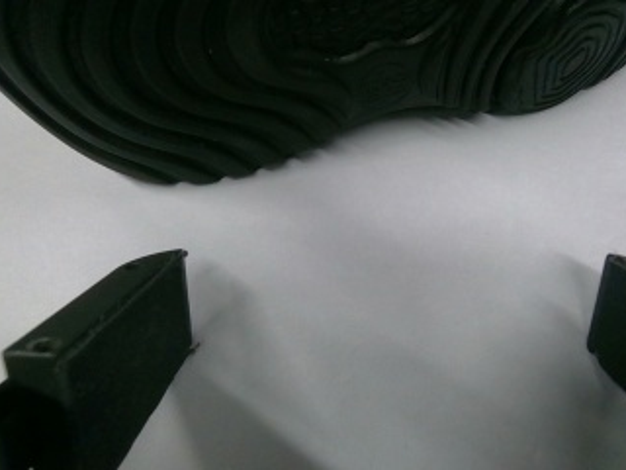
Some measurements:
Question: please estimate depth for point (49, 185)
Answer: 12.7 centimeters

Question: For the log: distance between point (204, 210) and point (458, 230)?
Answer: 7.0 centimeters

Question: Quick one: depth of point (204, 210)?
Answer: 12.0 centimeters

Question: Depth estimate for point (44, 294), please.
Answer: 11.1 centimeters

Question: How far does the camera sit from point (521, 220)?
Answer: 11.2 centimeters

